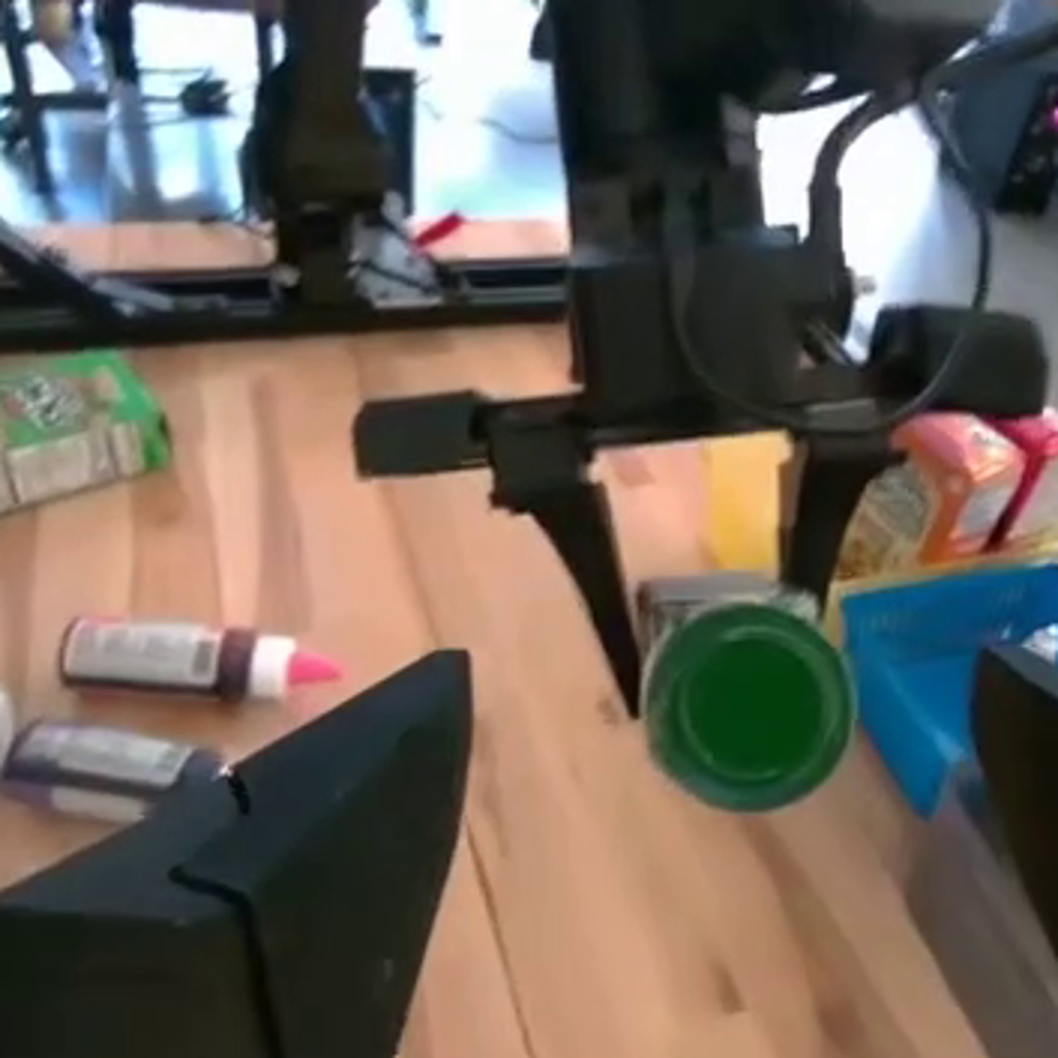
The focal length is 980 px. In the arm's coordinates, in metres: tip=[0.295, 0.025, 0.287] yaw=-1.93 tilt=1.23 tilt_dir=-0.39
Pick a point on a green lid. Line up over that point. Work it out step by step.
Green lid: pixel (750, 705)
Where the gripper would land: below the image
Offset right in the image ≈ 0.015 m
Offset up in the image ≈ 0.061 m
Image right, in the arm's axes = (cos(yaw), sin(yaw)) = (cos(-1.93), sin(-1.93)) = (-0.352, -0.936)
Image up, in the arm's axes = (-sin(yaw), cos(yaw)) = (0.936, -0.352)
Move = offset right × image right + offset up × image up = 0.015 × (-0.352, -0.936) + 0.061 × (0.936, -0.352) = (0.052, -0.036) m
Target = tip + move = (0.295, 0.025) + (0.052, -0.036) = (0.347, -0.011) m
Length of the move = √(0.052² + (-0.036)²) = 0.063 m
Lined up before the move (within 0.02 m)? 0.063 ≥ 0.02, so no
